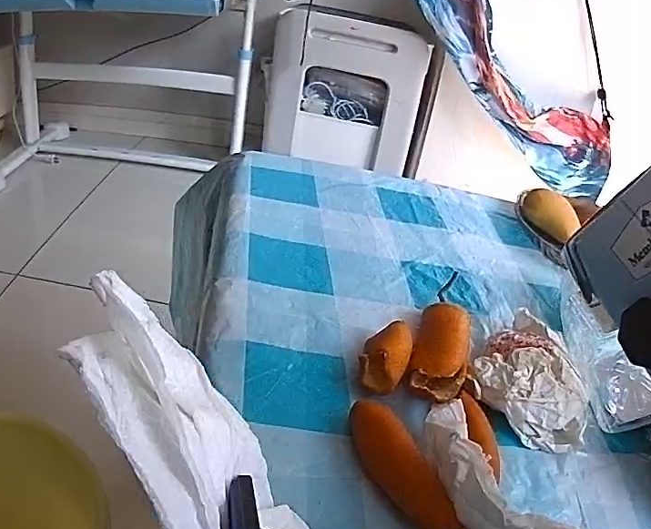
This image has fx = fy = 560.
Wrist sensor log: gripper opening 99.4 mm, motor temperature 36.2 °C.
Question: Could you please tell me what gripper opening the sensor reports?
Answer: The reported gripper opening is 99.4 mm.

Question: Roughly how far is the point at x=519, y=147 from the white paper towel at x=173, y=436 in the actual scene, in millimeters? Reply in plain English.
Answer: My estimate is 1313 mm.

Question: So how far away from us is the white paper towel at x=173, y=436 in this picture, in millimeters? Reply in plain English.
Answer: About 97 mm from the camera.

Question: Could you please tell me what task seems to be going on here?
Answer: It looks like a table with scraps and crumpled paper on it is being tidied up.

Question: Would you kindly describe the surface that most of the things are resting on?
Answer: They are on a table covered with a blue and white checked tablecloth.

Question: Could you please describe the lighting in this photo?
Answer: Bright, with an overexposed area at the upper right.

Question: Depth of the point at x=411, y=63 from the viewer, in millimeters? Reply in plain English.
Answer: About 1245 mm.

